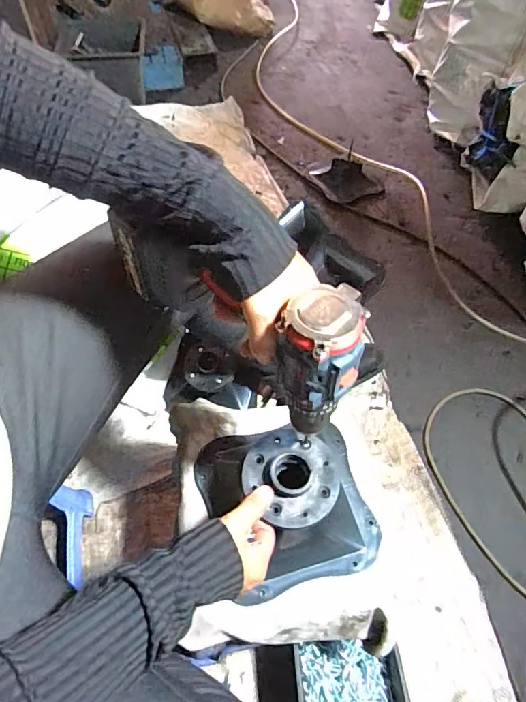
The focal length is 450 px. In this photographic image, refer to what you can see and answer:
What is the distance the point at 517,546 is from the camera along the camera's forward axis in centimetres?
74.3

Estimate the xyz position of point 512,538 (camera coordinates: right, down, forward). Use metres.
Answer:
(0.418, 0.314, 0.752)

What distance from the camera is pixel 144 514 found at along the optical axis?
29.35 inches

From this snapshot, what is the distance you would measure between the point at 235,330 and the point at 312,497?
10.63 inches

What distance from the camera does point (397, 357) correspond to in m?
0.958

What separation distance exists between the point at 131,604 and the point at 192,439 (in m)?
0.246

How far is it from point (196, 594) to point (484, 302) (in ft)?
3.161

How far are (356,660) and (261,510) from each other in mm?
313

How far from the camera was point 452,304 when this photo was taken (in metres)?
1.062

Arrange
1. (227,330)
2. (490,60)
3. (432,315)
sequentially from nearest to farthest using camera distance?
(227,330) < (432,315) < (490,60)

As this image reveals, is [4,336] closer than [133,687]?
No

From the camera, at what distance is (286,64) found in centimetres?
171.4

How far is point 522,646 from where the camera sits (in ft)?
2.215

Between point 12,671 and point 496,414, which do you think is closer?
point 12,671

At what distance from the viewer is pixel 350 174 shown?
1267 millimetres

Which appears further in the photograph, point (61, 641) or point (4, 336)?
point (4, 336)

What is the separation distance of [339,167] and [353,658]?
45.45 inches

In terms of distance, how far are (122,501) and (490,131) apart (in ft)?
4.085

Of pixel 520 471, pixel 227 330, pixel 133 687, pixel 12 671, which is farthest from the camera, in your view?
pixel 520 471

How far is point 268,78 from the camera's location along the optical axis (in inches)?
63.79

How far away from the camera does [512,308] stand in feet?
3.418

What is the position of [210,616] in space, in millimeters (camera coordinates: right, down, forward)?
(-53, 267, 451)

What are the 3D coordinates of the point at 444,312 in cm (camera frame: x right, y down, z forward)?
(42.6, -9.0, 105.1)
